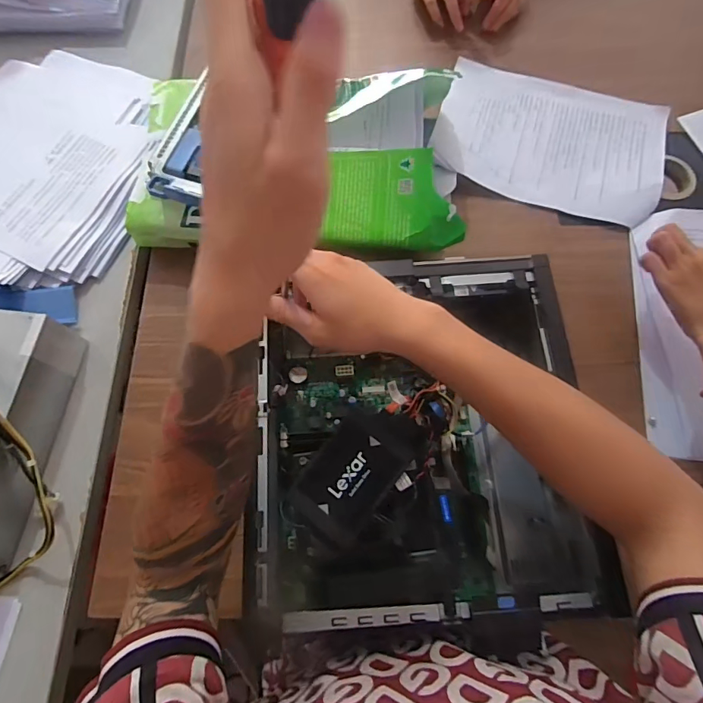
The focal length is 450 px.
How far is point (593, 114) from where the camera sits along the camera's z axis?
626 mm

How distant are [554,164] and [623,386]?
30.1 centimetres

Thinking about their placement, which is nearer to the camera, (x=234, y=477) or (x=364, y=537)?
(x=234, y=477)

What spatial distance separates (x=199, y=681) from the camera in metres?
0.26

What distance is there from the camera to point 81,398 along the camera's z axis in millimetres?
490

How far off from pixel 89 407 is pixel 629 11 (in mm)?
1039

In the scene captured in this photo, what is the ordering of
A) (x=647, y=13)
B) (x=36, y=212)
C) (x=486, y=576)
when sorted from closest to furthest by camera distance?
(x=486, y=576) < (x=36, y=212) < (x=647, y=13)

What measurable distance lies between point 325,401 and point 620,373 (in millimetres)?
342

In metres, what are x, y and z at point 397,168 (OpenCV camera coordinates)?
(0.050, -0.198, 0.488)

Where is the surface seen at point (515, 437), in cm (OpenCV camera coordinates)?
(12.7, 6.6, 34.7)

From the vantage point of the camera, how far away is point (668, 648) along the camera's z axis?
266 mm

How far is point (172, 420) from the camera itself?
25.2 centimetres

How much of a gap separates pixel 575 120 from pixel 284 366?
526 mm

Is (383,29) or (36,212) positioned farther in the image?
(383,29)

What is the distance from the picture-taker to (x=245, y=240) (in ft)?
0.61

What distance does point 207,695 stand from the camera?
0.26 metres

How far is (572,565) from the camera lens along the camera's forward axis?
1.391 ft

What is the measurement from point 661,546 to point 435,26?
0.72m

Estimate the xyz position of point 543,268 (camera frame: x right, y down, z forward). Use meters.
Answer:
(0.184, -0.080, 0.431)

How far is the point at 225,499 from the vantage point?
28.5 cm

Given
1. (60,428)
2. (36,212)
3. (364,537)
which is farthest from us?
(36,212)

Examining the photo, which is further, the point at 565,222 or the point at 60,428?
the point at 565,222

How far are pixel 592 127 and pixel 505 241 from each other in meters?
0.21
